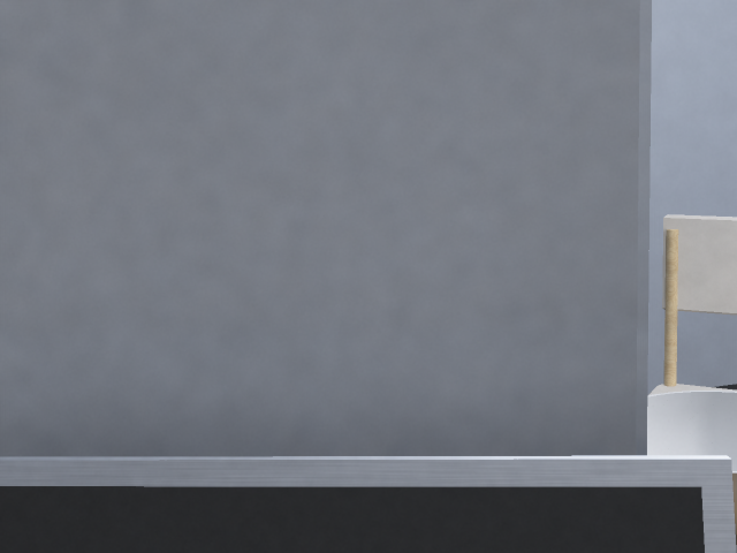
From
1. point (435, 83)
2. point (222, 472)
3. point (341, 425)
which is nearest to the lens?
point (222, 472)

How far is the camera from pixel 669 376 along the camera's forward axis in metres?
2.585

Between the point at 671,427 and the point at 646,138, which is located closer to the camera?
the point at 646,138

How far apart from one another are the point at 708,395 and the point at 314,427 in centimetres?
55.0

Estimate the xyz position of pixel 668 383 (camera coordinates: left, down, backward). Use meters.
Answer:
(-0.682, 0.242, -2.589)

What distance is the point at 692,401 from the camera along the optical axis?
87.0cm

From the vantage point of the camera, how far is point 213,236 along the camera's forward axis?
386 mm

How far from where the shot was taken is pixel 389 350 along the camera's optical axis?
1.277 ft

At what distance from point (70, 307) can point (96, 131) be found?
62 millimetres

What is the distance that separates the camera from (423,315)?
38.6 centimetres

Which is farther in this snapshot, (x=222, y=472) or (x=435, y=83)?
(x=435, y=83)

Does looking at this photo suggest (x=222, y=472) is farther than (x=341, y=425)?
No

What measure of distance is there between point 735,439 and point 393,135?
578mm

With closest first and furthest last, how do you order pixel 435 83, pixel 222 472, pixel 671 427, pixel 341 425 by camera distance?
pixel 222 472, pixel 435 83, pixel 341 425, pixel 671 427

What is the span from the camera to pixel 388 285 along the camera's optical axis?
385mm

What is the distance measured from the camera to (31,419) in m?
0.404

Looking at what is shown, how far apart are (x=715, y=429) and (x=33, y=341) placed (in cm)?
60.9

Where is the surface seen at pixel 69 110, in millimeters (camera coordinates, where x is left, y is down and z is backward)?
(100, -56, -381)

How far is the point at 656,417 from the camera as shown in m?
0.863

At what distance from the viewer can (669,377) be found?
8.482ft

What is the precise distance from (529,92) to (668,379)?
232.5cm

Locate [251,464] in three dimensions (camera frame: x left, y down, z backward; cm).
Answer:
(3.6, 5.7, -34.6)

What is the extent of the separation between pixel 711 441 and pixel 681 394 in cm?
4.1
